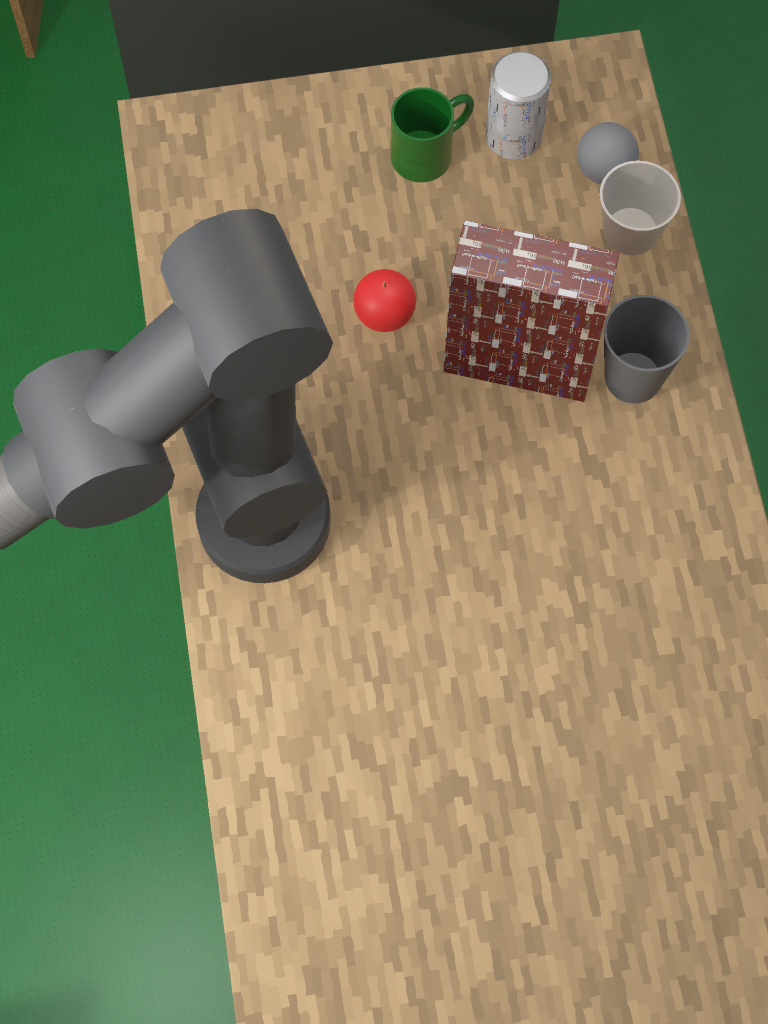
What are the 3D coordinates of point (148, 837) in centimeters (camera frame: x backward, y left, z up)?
(-246.4, 32.3, -44.7)

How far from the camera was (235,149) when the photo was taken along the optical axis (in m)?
2.073

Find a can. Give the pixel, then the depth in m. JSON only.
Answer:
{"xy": [517, 105], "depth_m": 1.964}

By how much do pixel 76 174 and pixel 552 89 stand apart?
1018 millimetres

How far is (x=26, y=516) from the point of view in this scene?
1563 mm

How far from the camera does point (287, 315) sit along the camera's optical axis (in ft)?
4.623

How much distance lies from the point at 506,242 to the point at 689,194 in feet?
3.778

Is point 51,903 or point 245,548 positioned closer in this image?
point 245,548

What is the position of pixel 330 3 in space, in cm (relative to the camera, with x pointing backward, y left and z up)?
(-255.1, 7.6, 72.3)

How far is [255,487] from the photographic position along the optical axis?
1681 millimetres

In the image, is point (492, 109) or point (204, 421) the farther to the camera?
point (492, 109)

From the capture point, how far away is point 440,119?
2043mm

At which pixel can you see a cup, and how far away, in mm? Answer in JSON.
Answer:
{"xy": [637, 205], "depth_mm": 2036}

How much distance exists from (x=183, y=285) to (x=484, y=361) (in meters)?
0.551

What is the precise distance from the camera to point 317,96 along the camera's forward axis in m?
2.100

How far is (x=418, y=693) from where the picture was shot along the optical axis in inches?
72.17

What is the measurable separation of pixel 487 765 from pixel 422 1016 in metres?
0.254

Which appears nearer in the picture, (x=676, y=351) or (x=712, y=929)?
(x=712, y=929)

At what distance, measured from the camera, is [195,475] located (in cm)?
192.2
